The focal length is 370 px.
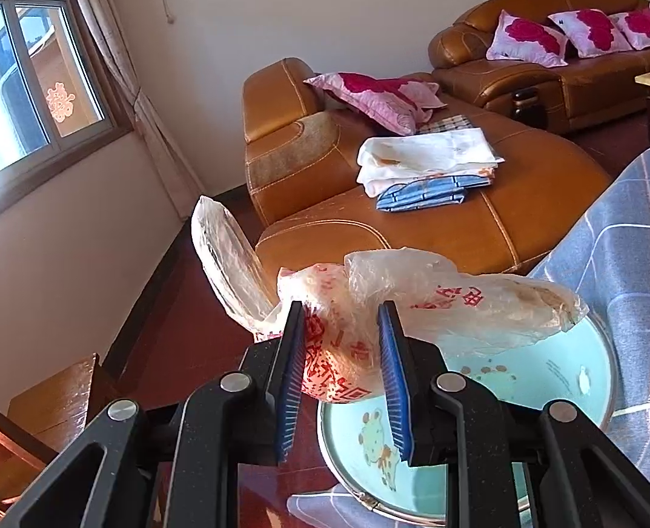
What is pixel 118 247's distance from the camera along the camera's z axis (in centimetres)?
174.5

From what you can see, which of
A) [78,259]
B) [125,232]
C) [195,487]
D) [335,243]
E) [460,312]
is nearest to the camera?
[195,487]

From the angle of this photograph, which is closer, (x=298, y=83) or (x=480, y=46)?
(x=298, y=83)

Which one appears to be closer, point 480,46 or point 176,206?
point 480,46

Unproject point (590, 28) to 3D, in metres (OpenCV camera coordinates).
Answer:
(1.673, -1.426, 1.540)

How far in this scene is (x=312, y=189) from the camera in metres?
1.151

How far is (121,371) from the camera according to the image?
1.474 meters

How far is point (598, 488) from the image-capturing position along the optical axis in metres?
0.049

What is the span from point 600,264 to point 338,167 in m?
0.931

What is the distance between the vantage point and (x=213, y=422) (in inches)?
2.70

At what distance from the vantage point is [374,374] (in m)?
0.121

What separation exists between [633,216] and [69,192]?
194.4 cm

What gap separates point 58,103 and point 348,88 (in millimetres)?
1699

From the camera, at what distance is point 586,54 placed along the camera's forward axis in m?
1.581

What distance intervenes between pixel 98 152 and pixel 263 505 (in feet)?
6.099

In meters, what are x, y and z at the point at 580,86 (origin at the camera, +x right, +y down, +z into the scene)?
(1.314, -0.877, 1.429)

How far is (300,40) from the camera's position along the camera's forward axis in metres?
2.185

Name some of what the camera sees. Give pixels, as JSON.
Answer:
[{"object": "crumpled clear plastic bag", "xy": [401, 301]}]
